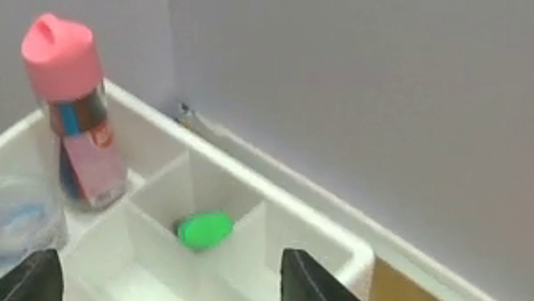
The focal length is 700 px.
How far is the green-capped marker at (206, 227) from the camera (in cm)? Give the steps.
Real size ≈ 2.6 cm
Edge pixels: (182, 240), (228, 217)
Size in pixels = √((228 − 182)² + (240 − 217)²) = 51 px
Distance = focal length × real size / size in pixels = 700 × 2.6 / 51 = 35.7 cm
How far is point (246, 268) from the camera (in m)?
0.377
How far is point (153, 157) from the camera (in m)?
0.450
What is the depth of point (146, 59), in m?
0.835
